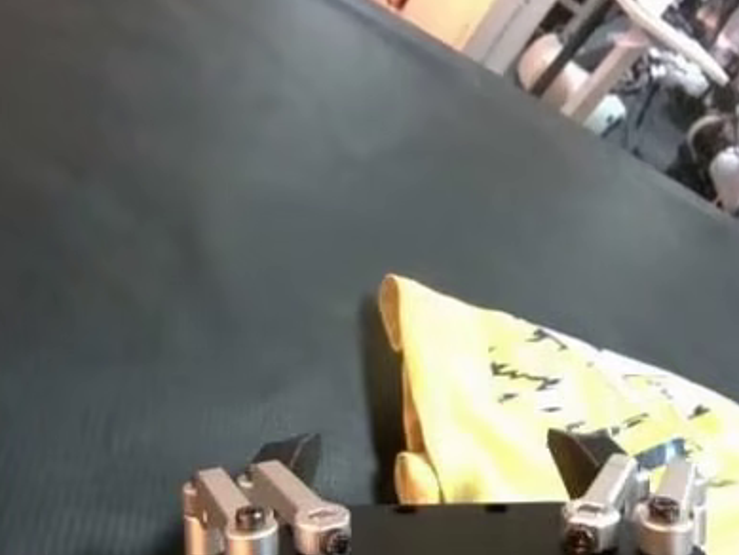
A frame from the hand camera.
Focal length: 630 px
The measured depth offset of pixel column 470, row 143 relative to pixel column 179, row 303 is 22.2 centimetres.
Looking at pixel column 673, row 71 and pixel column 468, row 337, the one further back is pixel column 673, row 71.
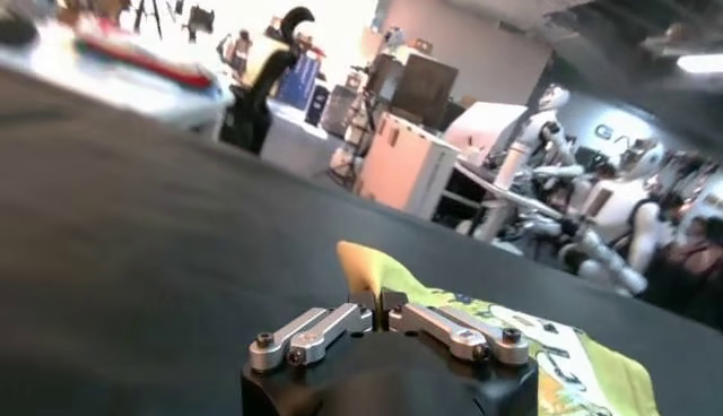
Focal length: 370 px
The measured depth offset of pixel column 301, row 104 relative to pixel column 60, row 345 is 710.7 centimetres.
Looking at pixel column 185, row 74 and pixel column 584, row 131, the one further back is pixel column 584, row 131.
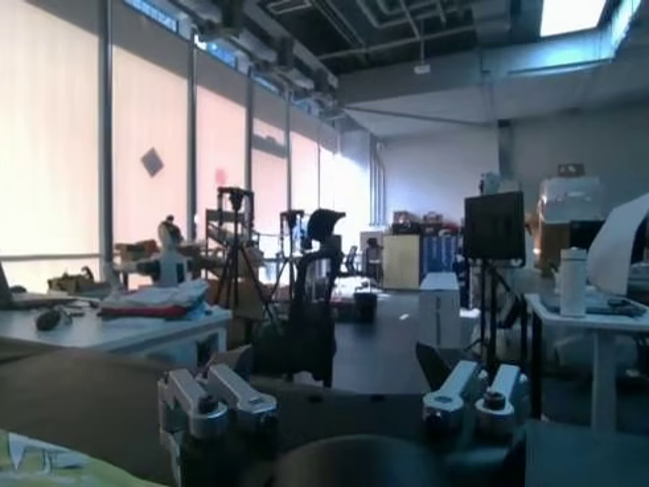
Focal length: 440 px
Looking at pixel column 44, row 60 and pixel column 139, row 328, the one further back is pixel column 44, row 60.
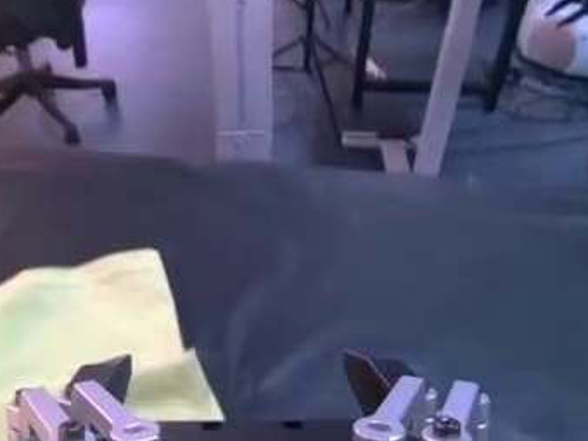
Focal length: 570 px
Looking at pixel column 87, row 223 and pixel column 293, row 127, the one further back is pixel column 293, row 127.
